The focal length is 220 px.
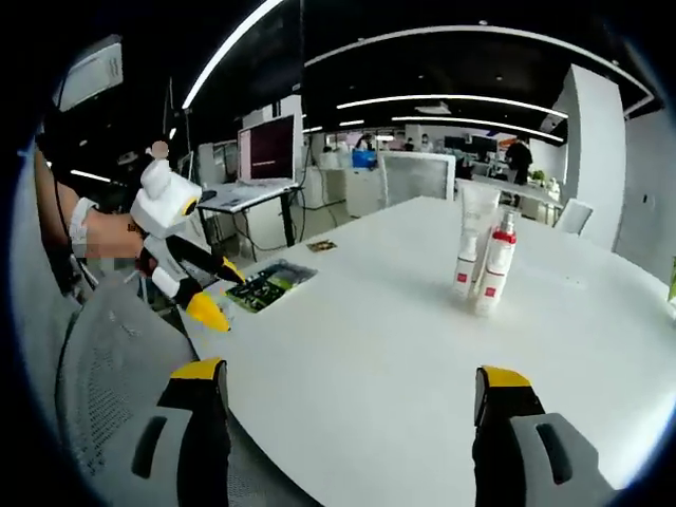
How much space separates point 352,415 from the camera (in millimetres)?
185

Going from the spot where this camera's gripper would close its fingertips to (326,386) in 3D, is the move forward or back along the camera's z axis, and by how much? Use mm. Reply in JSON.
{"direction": "forward", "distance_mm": 90}

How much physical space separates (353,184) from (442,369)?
2.914m

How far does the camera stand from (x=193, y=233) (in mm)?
1337

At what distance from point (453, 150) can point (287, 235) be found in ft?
16.315

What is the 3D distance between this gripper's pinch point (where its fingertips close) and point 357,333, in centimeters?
16.7

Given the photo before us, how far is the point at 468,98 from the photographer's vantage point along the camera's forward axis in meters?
3.292

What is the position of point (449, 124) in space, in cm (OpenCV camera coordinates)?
(251.1, -363.2, 452.9)

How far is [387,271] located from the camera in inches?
16.99

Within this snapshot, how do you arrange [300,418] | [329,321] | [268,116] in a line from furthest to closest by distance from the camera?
[268,116]
[329,321]
[300,418]

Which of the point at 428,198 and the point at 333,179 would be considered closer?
the point at 428,198

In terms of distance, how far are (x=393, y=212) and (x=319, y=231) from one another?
6.503 feet

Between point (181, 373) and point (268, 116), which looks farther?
point (268, 116)

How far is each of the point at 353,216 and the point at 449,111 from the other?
4.140 m

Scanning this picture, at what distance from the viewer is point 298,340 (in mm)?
281

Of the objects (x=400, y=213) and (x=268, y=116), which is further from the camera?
(x=268, y=116)

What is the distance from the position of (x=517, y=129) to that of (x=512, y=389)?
21.169 feet

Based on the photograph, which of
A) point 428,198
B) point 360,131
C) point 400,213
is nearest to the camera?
point 400,213

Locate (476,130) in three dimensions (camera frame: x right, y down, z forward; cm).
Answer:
(309.8, -333.7, 416.7)

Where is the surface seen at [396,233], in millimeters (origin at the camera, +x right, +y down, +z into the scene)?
(125, -87, 616)

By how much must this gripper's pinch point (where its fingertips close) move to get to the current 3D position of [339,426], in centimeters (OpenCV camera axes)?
(-2.3, 10.1, 4.7)

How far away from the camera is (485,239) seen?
11.06 inches

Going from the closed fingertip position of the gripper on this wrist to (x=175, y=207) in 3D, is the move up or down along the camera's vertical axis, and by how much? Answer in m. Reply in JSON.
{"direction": "up", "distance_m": 0.114}

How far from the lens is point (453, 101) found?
12.628ft

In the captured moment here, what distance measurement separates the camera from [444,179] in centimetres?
109.3

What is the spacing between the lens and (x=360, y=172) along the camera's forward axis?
2705 millimetres

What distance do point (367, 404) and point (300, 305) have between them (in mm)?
195
